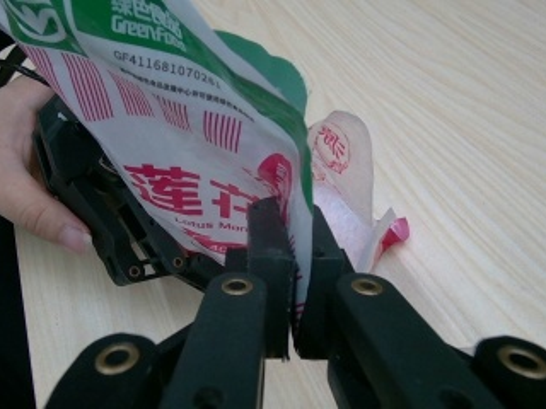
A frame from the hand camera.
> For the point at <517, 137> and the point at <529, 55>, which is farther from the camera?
point at <529, 55>
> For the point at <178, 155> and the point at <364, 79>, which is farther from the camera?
point at <364, 79>
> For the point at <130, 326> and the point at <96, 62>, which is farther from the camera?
point at <130, 326>
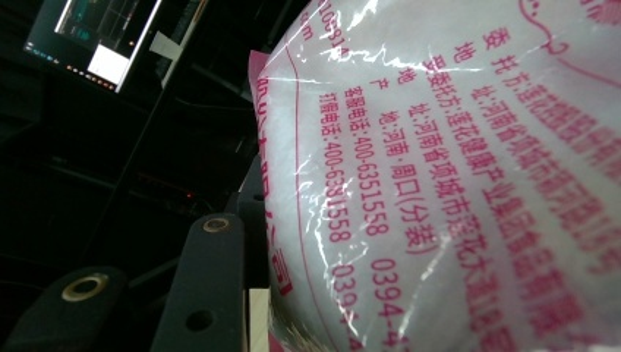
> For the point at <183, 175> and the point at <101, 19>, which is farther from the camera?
point at <183, 175>
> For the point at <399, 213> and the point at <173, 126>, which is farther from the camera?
point at <173, 126>
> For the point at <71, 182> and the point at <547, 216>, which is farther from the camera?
point at <71, 182>
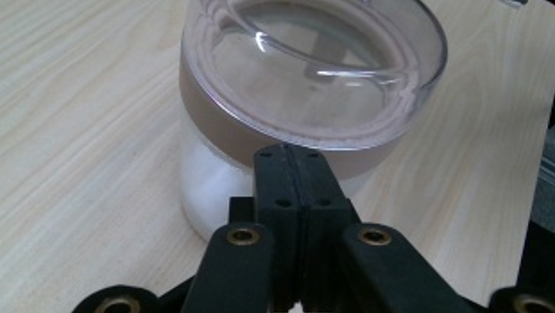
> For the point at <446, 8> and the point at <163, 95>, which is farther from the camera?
point at <446, 8>
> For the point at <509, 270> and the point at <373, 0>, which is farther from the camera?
point at <509, 270>
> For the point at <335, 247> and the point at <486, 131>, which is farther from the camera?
point at <486, 131>
